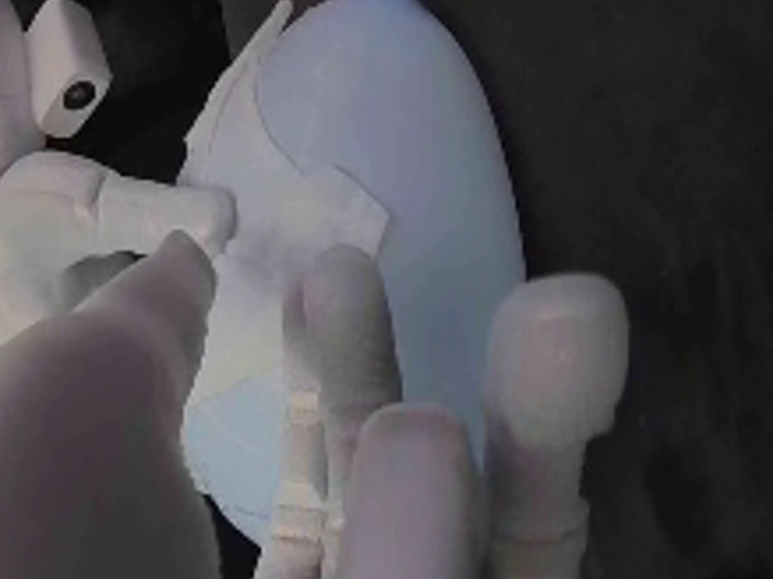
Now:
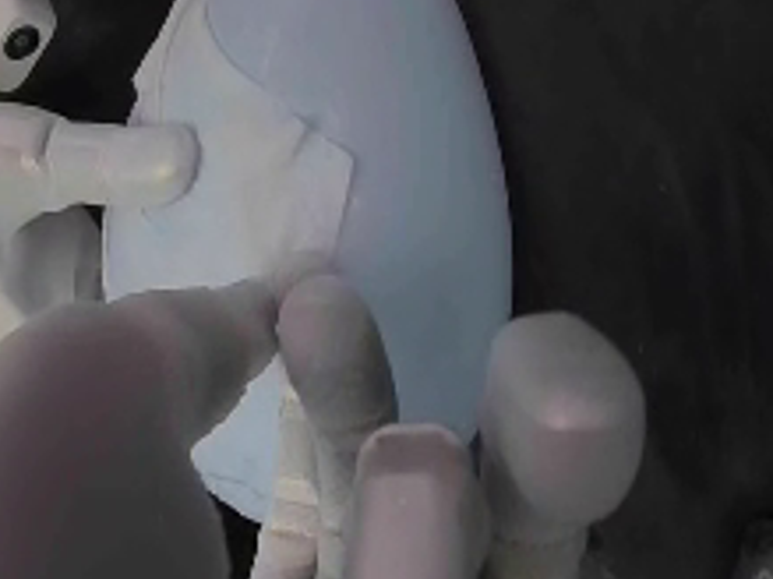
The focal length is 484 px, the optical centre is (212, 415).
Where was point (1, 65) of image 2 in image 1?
[59, 114]
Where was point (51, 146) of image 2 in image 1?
[102, 197]
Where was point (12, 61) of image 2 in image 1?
[68, 111]
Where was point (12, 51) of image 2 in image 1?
[69, 102]
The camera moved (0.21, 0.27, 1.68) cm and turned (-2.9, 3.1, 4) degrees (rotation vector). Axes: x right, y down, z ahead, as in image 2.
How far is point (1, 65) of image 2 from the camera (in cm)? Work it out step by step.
In image 1: (59, 114)
Lens distortion: too large to triangulate
Depth ≈ 18.3 cm
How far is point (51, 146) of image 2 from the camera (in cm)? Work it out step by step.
In image 1: (102, 197)
Lens distortion: too large to triangulate
Depth ≈ 15.7 cm
